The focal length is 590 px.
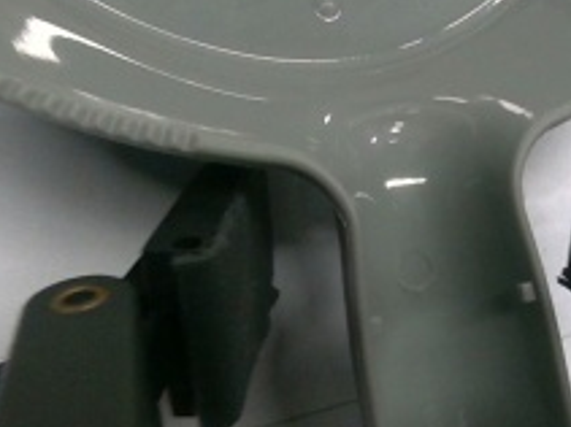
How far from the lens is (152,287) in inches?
2.69

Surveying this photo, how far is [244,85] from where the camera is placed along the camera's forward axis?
9.9cm

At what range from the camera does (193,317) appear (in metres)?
0.067

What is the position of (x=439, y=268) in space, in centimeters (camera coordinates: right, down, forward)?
(2.4, 0.8, 8.7)

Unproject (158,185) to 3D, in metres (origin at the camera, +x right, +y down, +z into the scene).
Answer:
(-0.021, -0.005, 0.106)

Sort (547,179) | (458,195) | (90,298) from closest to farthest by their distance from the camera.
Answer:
1. (90,298)
2. (458,195)
3. (547,179)

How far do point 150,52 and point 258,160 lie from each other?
1.24 inches

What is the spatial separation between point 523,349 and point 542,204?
0.045 metres

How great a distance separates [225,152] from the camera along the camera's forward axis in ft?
0.254

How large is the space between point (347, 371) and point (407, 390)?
0.026 m

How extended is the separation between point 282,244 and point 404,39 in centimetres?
4.3

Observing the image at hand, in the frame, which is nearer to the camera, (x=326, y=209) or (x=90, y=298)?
(x=90, y=298)

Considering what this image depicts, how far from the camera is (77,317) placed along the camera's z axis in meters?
0.063

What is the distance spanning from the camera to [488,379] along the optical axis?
8.0 centimetres

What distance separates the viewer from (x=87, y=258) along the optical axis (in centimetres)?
10.3

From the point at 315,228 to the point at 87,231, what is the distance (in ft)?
0.123

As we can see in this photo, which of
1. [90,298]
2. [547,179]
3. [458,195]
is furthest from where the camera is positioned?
[547,179]

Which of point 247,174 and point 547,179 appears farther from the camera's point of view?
point 547,179

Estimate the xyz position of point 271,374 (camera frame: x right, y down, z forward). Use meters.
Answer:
(-0.002, 0.028, 0.104)

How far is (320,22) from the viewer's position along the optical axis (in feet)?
0.344

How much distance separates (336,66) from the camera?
0.104 m

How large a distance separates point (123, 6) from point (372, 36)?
41mm
